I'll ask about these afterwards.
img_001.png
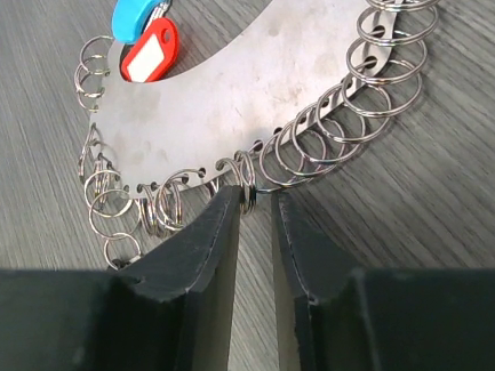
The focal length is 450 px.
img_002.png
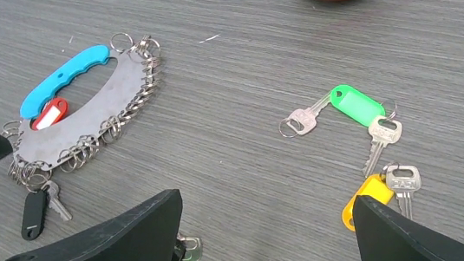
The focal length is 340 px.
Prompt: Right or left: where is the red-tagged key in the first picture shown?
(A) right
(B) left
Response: (B) left

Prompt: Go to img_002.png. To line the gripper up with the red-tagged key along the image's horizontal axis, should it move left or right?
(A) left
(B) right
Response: (A) left

